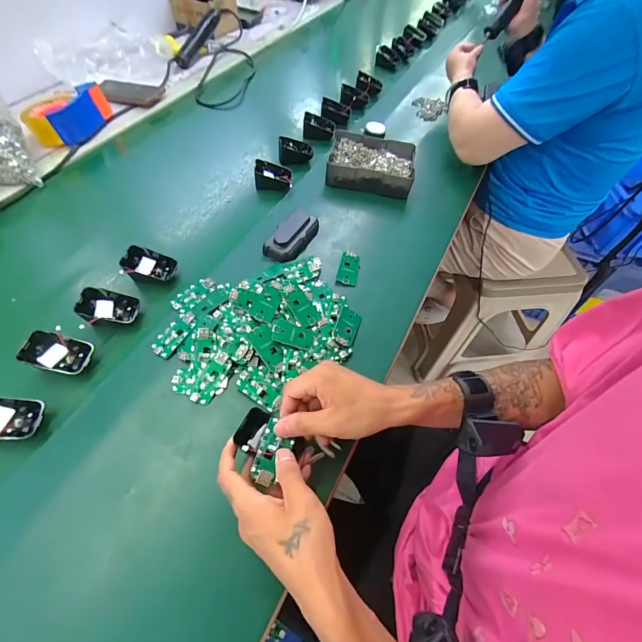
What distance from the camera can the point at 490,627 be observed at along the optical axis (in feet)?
0.97

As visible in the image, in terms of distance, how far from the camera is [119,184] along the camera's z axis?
76.8 centimetres

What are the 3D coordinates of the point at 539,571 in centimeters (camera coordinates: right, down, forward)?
(15.8, 18.2, 25.1)

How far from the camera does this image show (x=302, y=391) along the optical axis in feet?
1.14

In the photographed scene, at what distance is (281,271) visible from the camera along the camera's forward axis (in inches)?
20.34

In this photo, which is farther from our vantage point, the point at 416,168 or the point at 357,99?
the point at 357,99

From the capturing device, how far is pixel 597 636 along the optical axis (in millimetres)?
194

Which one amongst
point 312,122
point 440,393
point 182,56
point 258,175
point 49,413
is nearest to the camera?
point 440,393

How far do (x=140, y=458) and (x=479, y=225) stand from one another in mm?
806

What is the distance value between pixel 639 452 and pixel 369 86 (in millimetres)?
897

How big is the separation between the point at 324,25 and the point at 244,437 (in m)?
1.46

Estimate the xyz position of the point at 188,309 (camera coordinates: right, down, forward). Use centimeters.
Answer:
(-18.3, -1.6, 47.6)

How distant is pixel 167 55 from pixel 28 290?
675 millimetres

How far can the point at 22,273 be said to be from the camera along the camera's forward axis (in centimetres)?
62.7

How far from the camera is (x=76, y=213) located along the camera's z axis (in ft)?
2.32

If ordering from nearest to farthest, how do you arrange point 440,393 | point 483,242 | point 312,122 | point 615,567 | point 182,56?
point 615,567 < point 440,393 < point 312,122 < point 483,242 < point 182,56

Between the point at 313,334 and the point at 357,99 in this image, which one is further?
the point at 357,99

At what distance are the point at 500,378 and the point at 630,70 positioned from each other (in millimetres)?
517

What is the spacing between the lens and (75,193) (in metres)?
0.70

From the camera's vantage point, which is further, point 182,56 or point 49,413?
point 182,56

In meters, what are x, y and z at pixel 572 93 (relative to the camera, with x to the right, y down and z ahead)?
(0.400, -0.361, 0.550)

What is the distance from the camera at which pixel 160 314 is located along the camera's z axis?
0.48m

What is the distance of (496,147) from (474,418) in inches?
21.36
